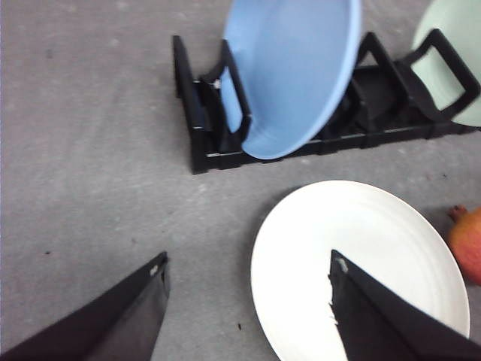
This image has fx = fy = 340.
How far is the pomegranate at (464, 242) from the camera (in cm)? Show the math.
Physical size ≈ 7.0 cm
Opposite edges: (464, 206), (464, 276)
Apparent size = 276 - 206 = 70 px
Depth = focal length · physical size / apparent size = 340 · 7.0 / 70 = 34.0 cm
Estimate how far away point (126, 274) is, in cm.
30.8
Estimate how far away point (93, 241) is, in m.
0.318
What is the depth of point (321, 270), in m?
0.335
